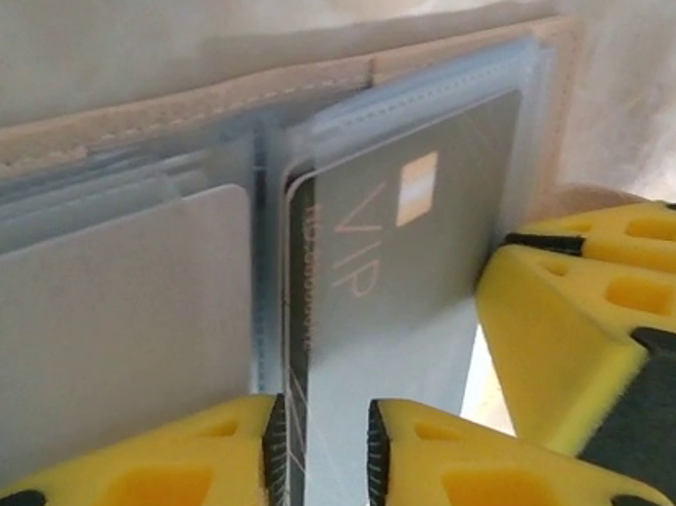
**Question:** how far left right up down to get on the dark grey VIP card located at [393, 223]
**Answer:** Right: 10 mm / up: 22 mm.

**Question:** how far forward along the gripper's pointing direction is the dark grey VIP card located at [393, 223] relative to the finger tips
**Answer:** 21 mm.

